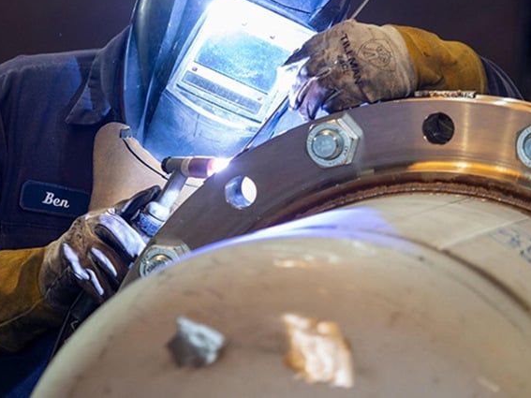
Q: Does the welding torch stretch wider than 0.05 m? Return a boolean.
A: false
